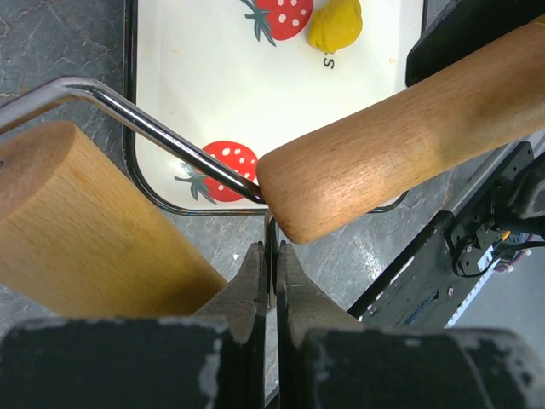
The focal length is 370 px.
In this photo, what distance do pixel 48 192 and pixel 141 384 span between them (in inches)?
2.25

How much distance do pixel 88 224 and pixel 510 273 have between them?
57.8cm

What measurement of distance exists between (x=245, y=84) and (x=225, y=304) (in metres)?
0.220

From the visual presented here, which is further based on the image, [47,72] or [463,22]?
[47,72]

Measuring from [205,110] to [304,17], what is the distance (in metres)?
0.115

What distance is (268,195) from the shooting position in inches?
3.85

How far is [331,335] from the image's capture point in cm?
3.3

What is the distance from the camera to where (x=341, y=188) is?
0.092 metres

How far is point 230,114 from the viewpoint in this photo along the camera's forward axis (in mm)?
272

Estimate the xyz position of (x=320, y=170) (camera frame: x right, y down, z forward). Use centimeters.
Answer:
(1.2, -0.8, 9.3)

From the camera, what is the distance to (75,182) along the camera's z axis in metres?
0.077

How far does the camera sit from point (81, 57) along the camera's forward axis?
22.2cm

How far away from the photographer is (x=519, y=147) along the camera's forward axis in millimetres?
477

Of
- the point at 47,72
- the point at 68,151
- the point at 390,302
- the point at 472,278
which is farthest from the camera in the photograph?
the point at 472,278

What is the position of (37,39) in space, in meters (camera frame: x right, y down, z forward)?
(-0.134, -0.094, 0.210)

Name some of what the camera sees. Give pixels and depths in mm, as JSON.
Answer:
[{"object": "wooden handle", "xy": [422, 128], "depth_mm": 90}, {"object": "wooden roller", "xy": [65, 231], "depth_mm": 78}]

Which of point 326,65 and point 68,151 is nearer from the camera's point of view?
point 68,151

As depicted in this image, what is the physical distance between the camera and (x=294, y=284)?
10.1 cm
